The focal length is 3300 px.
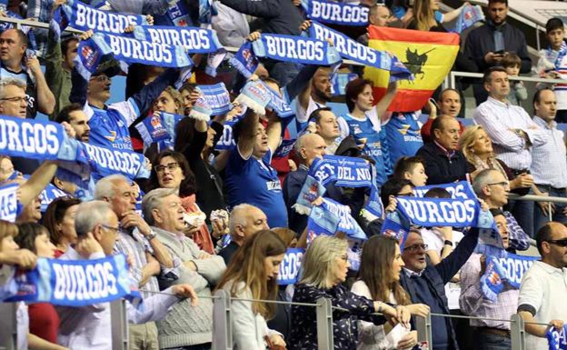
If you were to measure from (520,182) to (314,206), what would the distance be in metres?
6.34

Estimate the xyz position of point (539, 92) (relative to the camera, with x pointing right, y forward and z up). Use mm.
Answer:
(2437, 31500, 782)

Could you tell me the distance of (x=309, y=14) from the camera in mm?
30156

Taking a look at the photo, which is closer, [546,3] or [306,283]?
[306,283]

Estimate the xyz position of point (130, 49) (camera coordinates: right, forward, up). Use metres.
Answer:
(-1.17, 25.22, 0.96)

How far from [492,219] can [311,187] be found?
4.38 feet

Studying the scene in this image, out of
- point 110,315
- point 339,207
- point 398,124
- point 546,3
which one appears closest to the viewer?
point 110,315

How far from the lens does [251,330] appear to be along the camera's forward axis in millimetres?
18141

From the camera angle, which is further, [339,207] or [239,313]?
[339,207]

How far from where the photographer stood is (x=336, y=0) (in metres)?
32.6

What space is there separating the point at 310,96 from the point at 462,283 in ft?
18.1

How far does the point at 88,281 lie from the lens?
16.1 metres

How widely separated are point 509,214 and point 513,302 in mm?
3075

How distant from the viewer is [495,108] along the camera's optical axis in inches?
1201

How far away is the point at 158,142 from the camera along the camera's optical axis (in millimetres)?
24937

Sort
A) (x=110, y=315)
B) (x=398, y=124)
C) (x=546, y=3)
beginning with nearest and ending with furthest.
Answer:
(x=110, y=315) → (x=398, y=124) → (x=546, y=3)

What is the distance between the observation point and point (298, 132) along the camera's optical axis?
28.1 metres

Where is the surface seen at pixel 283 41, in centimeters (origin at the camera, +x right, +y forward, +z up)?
(0, 2727, 110)

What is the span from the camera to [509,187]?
27.9 meters

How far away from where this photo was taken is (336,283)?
1906 centimetres

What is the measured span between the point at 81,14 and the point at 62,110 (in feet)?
11.6

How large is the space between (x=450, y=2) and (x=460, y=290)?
14.3m

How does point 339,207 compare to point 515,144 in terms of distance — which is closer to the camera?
point 339,207
